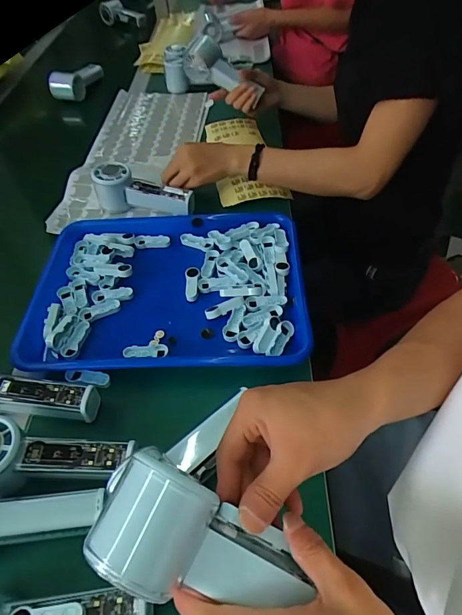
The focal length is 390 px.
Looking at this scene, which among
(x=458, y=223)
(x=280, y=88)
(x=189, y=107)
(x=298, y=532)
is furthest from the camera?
(x=458, y=223)

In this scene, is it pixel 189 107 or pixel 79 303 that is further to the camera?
pixel 189 107

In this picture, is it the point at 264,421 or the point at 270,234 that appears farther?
the point at 270,234

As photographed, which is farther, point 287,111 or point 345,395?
point 287,111

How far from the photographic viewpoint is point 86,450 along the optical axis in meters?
0.35

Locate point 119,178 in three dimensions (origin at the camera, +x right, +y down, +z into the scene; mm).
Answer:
(-159, -184, 557)

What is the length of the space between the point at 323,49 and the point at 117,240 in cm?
76.8

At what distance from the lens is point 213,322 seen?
0.46 m

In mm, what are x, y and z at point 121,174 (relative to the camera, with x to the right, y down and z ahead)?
(-158, -192, 561)

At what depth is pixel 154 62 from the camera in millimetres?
862

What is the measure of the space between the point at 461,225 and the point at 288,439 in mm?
1720

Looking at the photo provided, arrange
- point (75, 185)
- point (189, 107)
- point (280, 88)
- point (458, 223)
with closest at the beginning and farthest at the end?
point (75, 185) < point (280, 88) < point (189, 107) < point (458, 223)

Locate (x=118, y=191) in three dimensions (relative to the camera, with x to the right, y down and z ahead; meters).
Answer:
(-0.164, -0.169, 0.570)

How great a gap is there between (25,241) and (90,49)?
58.2 cm

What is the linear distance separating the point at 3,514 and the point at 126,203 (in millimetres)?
423

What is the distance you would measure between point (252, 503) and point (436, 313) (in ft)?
0.67

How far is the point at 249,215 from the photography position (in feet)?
1.79

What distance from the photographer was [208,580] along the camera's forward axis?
8.41 inches

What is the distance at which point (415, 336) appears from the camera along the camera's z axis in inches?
11.53

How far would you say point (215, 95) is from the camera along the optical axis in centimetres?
68.3

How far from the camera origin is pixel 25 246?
1.05 m

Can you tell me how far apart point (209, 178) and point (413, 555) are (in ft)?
1.68

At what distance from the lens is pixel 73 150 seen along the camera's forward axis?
111.0cm
